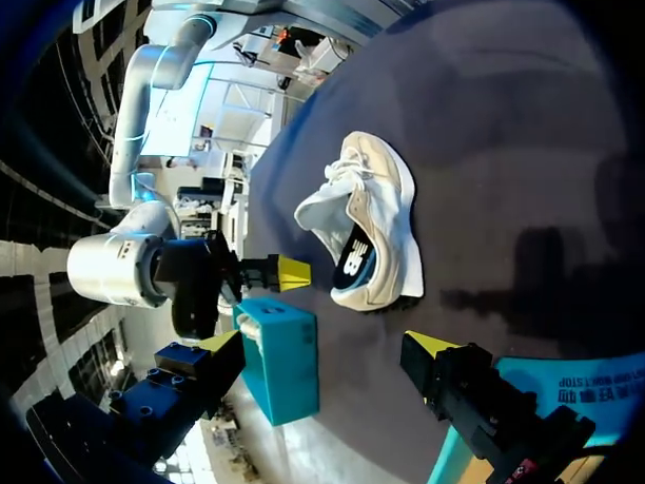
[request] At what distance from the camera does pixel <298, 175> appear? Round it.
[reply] 0.63 m
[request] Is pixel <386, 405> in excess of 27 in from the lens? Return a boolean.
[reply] False
